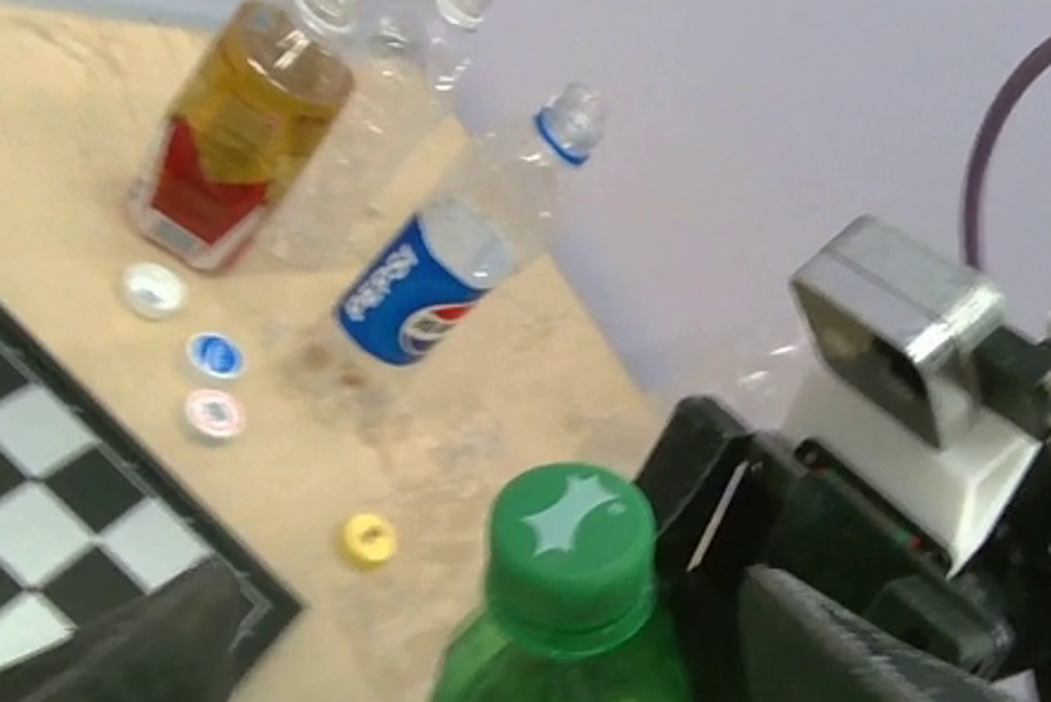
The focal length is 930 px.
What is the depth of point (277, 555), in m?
0.470
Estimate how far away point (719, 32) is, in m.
0.713
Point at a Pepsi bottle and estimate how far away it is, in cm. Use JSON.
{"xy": [486, 220], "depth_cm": 44.3}
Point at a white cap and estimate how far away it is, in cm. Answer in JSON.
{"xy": [212, 415], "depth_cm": 47.9}
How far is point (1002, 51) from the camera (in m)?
0.609
